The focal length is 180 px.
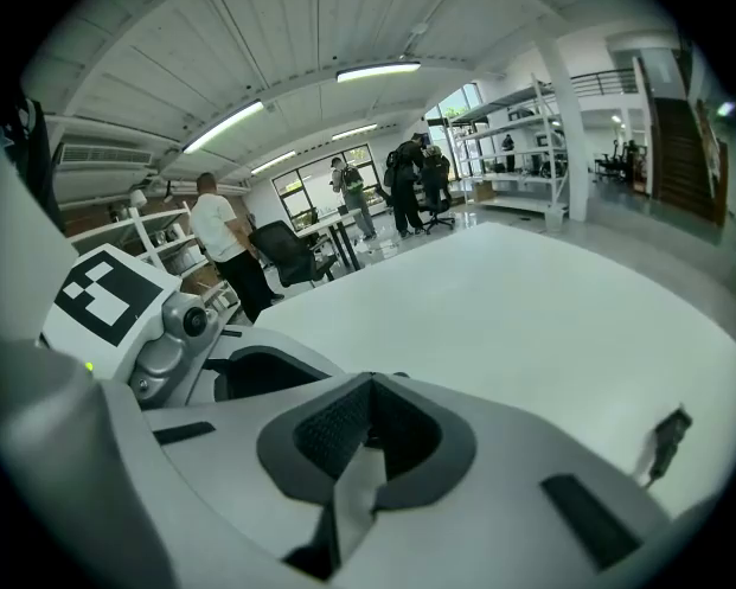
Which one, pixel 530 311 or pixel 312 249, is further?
pixel 312 249

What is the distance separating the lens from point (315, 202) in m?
4.762

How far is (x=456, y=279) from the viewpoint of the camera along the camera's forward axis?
252 mm

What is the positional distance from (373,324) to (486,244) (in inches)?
10.32

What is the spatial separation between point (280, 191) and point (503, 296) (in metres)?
5.959

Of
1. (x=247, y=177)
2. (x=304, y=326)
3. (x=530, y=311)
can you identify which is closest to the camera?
(x=530, y=311)

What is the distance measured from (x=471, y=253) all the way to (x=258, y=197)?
6158 millimetres

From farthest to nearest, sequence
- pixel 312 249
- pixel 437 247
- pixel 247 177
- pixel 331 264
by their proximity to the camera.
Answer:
pixel 247 177, pixel 331 264, pixel 312 249, pixel 437 247

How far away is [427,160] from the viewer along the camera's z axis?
1974 mm

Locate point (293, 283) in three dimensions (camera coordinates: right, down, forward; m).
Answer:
(-0.690, -0.096, 1.590)

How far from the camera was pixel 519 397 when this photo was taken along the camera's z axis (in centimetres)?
10.0

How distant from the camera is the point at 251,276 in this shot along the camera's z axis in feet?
4.965

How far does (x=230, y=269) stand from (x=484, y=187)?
3891 millimetres

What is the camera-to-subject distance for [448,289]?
0.240 meters

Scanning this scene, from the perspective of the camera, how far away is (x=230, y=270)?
1397mm

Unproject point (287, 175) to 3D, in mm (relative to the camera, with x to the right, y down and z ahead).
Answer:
(-2344, -3391, 4349)

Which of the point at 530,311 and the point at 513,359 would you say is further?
the point at 530,311

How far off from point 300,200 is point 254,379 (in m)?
5.694

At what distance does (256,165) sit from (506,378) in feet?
18.600

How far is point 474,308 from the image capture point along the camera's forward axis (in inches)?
7.59

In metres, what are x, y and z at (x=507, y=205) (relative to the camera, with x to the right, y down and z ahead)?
(2.161, -1.366, 2.159)

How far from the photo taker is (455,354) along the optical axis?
158 millimetres

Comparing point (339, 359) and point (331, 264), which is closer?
point (339, 359)
